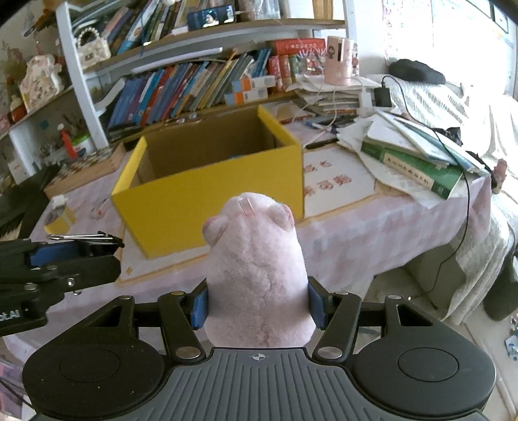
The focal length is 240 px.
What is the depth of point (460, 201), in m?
0.379
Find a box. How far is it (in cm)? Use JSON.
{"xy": [177, 192], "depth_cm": 27.0}
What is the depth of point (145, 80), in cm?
65.2
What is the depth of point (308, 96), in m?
0.644
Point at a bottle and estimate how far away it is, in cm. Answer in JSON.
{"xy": [65, 136], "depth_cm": 60.1}
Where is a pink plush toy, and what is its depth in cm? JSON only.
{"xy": [256, 269], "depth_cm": 11.0}
